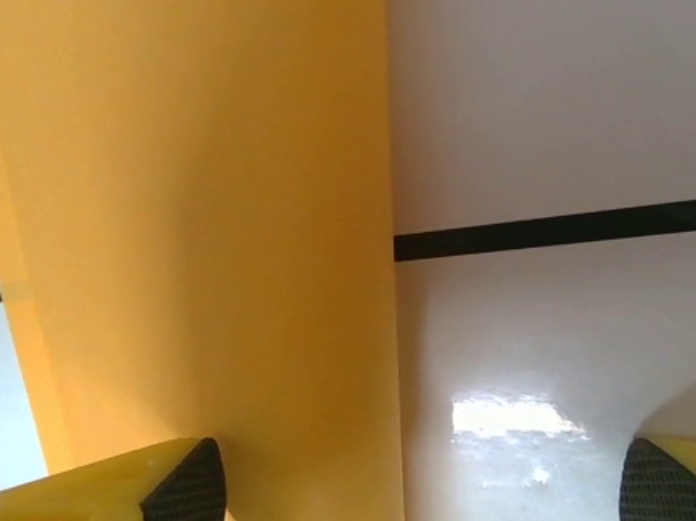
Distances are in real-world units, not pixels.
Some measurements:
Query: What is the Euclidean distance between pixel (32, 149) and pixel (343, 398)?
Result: About 2.6 in
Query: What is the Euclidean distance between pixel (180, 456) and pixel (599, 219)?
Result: About 2.5 in
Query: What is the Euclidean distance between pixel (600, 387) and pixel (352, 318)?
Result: About 1.4 in
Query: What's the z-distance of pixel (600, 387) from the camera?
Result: About 3.4 in
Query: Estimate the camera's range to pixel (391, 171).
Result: About 3.5 in
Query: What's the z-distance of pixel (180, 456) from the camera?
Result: About 3.4 in
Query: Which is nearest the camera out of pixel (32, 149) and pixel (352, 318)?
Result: Pixel (352, 318)
